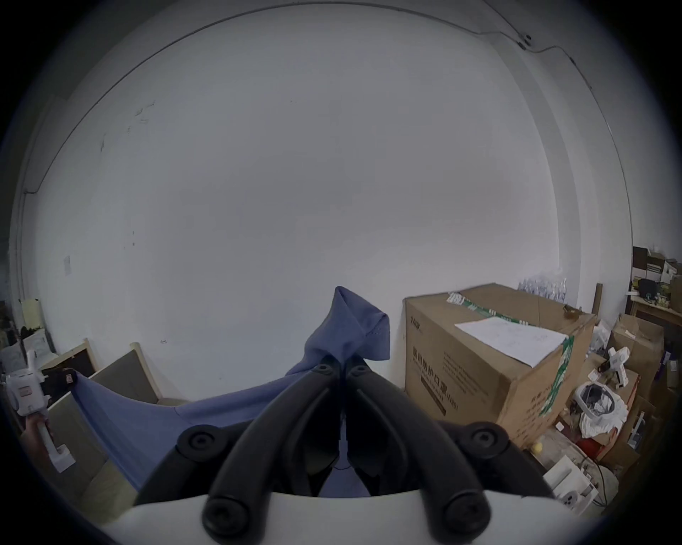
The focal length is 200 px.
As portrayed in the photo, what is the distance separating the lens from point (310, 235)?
78.5cm

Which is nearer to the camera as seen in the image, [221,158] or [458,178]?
[221,158]

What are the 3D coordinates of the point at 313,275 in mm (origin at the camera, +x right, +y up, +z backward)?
(-110, -11, -809)

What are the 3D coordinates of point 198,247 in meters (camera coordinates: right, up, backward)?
(-0.626, 0.111, -0.747)

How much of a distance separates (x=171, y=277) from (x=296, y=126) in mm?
904

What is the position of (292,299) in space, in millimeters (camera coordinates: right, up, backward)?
(-201, -111, -815)

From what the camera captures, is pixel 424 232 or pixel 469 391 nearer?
pixel 469 391

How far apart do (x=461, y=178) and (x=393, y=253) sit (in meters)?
0.521

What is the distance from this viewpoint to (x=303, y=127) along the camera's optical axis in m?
0.711

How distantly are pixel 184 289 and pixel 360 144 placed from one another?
1.021 meters

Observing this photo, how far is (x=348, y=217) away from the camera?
786 millimetres

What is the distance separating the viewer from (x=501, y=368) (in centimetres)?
29.9

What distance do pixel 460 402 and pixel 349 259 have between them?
0.640m

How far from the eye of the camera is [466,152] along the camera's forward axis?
30.35 inches

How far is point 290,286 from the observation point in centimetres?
80.6

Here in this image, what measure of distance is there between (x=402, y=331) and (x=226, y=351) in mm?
834

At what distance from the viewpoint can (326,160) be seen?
74.4cm

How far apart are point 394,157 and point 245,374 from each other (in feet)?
3.990

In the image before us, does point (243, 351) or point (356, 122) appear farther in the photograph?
point (243, 351)

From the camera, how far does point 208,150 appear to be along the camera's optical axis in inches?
26.98

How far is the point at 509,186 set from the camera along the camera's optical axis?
0.815 meters
